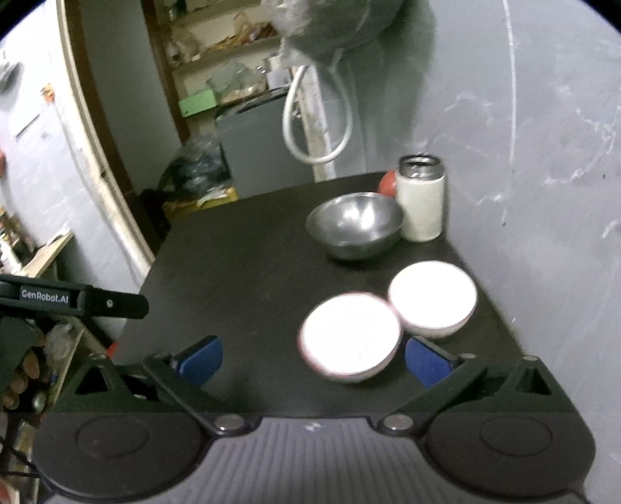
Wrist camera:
est. distance point (171,305) to point (415,95) (inches) = 18.5
point (257,87) distance from viewpoint (inches) = 65.6
camera range to point (374,230) (inches) = 15.0
point (374,230) ↔ point (257,87) distance (inches) = 71.0
